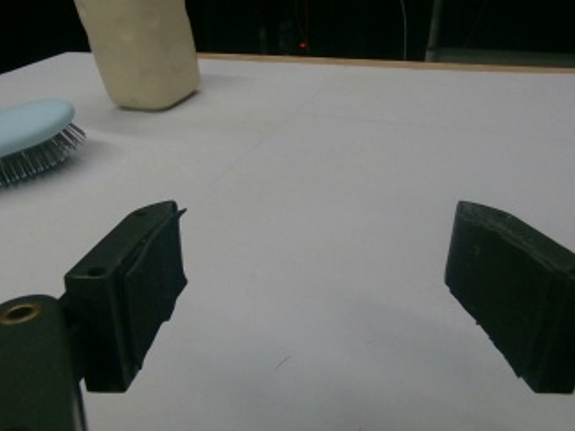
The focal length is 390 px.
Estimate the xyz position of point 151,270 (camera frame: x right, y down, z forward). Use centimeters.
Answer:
(-2.7, 1.1, 7.8)

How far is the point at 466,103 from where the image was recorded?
13.52 inches

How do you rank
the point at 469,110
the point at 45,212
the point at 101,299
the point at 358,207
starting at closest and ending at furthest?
the point at 101,299 → the point at 358,207 → the point at 45,212 → the point at 469,110

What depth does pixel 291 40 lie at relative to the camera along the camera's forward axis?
198.3 cm

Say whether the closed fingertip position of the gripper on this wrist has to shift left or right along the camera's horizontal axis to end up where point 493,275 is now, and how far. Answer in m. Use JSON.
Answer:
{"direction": "right", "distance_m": 0.037}

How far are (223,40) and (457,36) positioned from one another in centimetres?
96.5

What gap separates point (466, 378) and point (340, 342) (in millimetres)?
47

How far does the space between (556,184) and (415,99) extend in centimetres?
16.0

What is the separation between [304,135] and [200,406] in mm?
227

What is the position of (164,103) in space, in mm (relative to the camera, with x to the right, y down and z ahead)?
(-122, -111, 385)

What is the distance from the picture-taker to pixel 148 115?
1.262 feet

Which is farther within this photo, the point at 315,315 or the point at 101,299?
the point at 315,315

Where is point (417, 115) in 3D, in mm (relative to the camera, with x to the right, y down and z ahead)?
(109, -84, 329)

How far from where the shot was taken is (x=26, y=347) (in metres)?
0.054

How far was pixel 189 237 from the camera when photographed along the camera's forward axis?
0.221m

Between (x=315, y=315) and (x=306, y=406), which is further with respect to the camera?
(x=315, y=315)

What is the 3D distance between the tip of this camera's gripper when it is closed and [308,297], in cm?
7.3

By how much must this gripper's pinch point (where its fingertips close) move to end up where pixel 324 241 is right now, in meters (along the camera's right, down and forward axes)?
(0.012, 0.007, 0.096)

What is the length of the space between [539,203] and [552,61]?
60.04 inches

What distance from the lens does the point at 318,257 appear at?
0.650ft

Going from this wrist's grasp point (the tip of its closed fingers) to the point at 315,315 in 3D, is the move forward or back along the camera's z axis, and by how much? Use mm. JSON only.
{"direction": "forward", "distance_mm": 57}

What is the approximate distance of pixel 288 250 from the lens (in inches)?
8.08

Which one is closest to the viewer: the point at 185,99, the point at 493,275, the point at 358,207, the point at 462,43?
the point at 493,275

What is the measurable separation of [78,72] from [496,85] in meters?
0.541

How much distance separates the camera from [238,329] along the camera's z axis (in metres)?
0.167

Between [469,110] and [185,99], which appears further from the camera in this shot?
[185,99]

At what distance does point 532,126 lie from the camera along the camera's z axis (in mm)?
296
